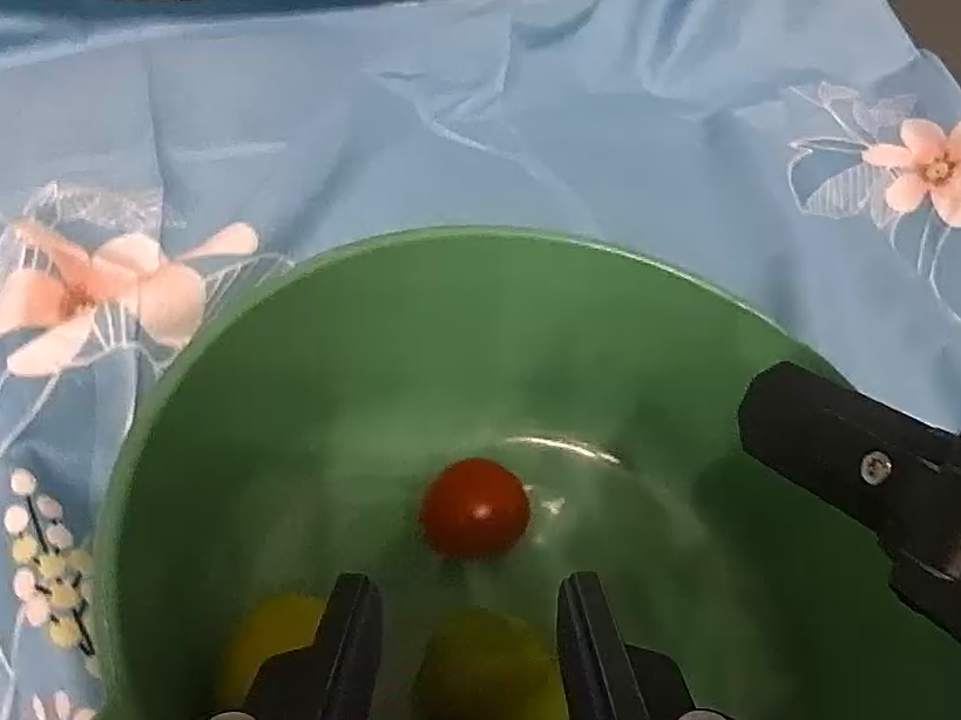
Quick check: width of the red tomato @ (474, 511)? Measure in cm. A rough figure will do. That'd be about 3 cm.
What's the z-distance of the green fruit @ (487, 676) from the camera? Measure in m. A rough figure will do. Maybe 0.17 m.
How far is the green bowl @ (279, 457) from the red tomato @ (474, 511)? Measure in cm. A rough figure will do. They're about 6 cm apart.
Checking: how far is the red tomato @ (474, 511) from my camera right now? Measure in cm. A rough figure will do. 21 cm from the camera.
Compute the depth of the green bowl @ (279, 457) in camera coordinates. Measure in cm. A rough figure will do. Somewhere near 20 cm.
